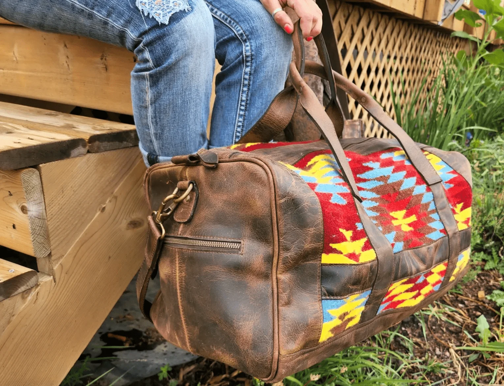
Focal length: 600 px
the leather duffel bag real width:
43.9 centimeters
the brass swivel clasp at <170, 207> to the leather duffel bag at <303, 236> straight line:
17.7 centimeters
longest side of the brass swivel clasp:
6.6 centimeters
